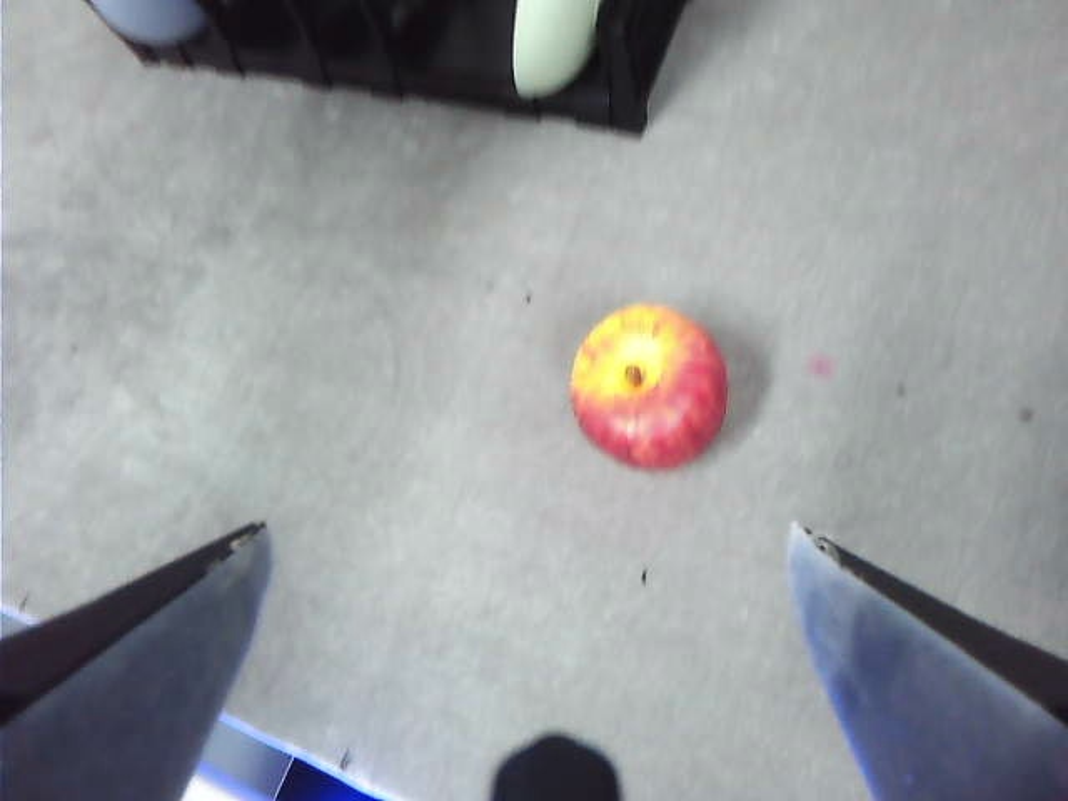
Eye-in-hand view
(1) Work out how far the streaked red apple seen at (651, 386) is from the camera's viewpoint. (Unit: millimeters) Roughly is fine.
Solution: 326
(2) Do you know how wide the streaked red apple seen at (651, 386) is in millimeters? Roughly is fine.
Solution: 72
